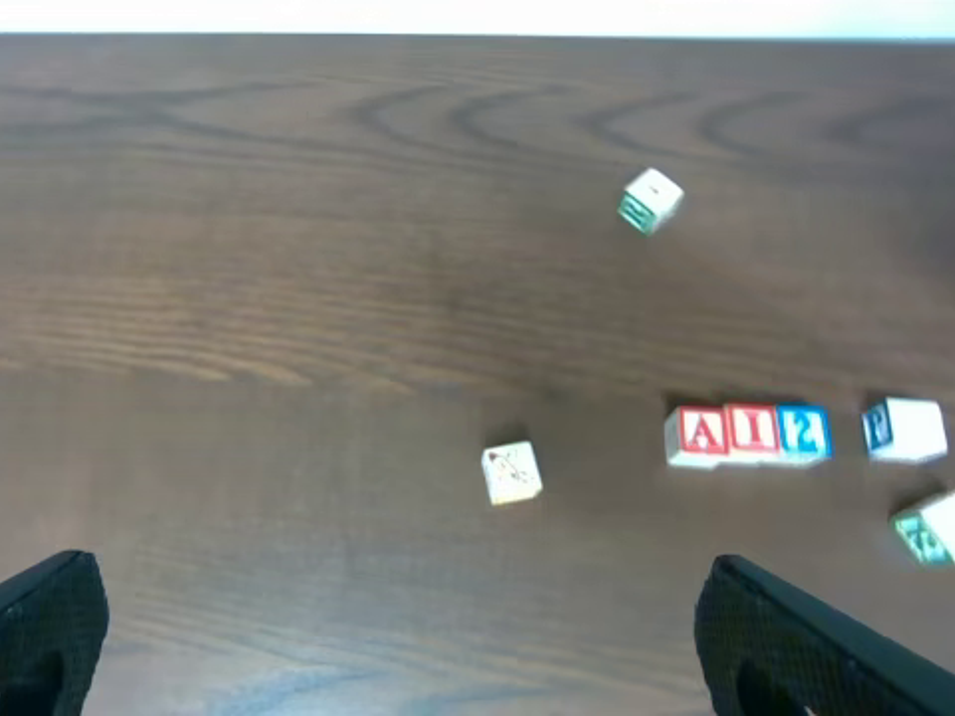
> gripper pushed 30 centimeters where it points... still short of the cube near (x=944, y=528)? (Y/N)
N
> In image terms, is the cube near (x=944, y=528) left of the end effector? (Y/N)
N
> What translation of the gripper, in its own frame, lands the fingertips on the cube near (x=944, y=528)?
right 31.8 centimeters, down 17.9 centimeters, forward 21.9 centimeters
